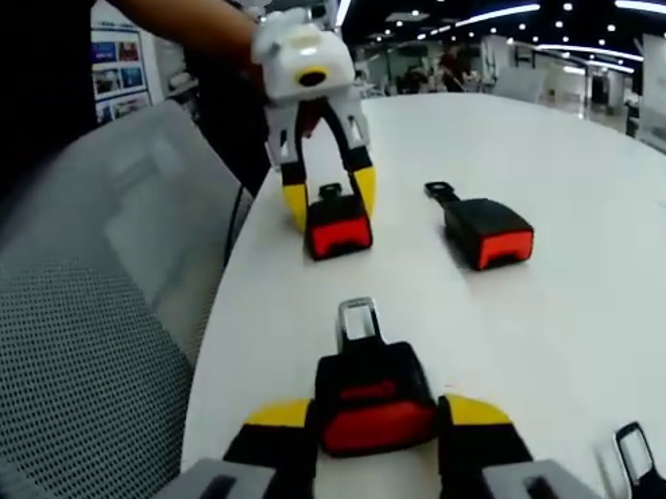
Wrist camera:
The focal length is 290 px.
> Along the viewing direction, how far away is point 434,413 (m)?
0.095m from the camera.
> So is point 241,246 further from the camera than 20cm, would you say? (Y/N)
Y
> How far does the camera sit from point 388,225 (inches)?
Roughly 10.0in from the viewpoint.
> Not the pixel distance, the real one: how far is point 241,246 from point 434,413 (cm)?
Roughly 24.1cm in a straight line.
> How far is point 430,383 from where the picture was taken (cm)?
Close to 12.3cm.
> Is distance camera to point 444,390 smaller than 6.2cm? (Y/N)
N
